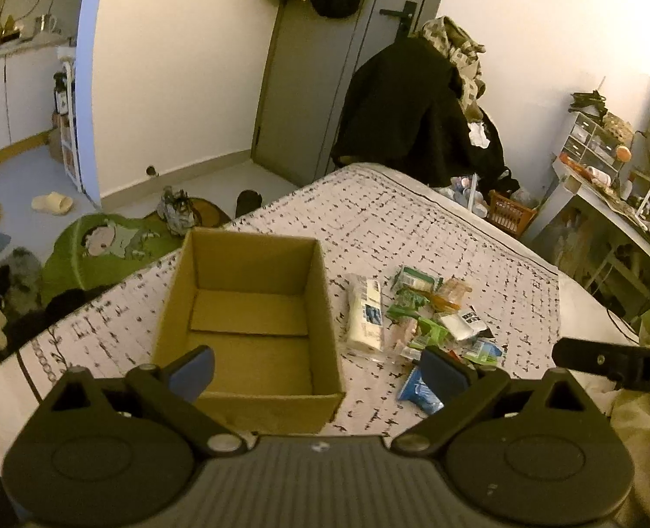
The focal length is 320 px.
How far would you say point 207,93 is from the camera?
1.277m

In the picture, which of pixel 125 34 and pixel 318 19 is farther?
pixel 318 19

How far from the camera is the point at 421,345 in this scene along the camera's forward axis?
379 millimetres

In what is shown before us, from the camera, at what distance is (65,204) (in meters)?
1.049

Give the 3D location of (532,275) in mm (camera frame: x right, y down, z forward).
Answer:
(454, 23, 600)

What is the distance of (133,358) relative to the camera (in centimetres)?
30.1

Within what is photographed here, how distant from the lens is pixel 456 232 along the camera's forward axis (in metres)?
0.656

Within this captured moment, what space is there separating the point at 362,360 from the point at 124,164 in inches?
50.32

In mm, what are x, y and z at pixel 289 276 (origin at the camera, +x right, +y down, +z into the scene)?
(-44, 15, 400)

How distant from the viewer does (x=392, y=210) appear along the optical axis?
0.663 metres

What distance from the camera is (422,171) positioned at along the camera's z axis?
0.787 m

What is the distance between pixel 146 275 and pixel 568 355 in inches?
17.84

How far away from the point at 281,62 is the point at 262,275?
1458 millimetres

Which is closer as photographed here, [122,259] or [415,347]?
[415,347]

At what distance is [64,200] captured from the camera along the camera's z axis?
1.057 metres

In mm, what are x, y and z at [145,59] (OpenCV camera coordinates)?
(-685, -796, 917)

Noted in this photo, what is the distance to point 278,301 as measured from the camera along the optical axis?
409 millimetres

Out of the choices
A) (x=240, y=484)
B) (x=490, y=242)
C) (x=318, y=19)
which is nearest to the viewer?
(x=240, y=484)

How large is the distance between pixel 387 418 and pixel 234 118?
1.589m

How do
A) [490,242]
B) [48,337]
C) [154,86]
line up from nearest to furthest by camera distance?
[48,337] < [490,242] < [154,86]

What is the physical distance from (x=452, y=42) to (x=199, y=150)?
122.2cm

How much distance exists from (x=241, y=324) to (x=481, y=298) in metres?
0.393
